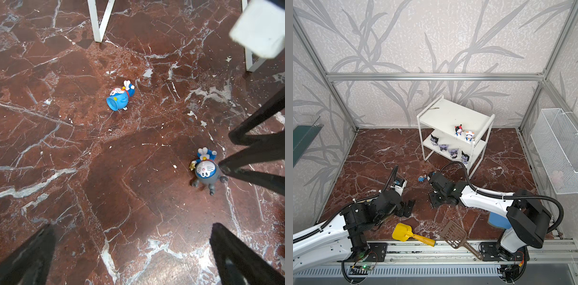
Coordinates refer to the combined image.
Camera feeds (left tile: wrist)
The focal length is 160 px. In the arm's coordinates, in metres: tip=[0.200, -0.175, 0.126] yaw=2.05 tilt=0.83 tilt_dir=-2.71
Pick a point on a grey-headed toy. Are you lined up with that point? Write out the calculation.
Grey-headed toy: at (205, 170)
Going straight down, the gripper lands at: (125, 220)
Gap right in the image ~ 0.102 m
Gap up in the image ~ 0.055 m
Image right, in the arm's axes = (cos(yaw), sin(yaw)) = (cos(2.05), sin(2.05)) = (-0.461, 0.887)
Image up, in the arm's axes = (-sin(yaw), cos(yaw)) = (-0.887, -0.461)
Move = gap right * image right + gap up * image up = 0.102 * (-0.461, 0.887) + 0.055 * (-0.887, -0.461) = (-0.096, 0.065) m
New position = tip + move = (0.200, -0.175) + (-0.096, 0.065) = (0.104, -0.110) m
Length of the move = sqrt((-0.096)**2 + 0.065**2) = 0.116 m
Lined up (within 0.02 m)? 0.116 >= 0.02, so no
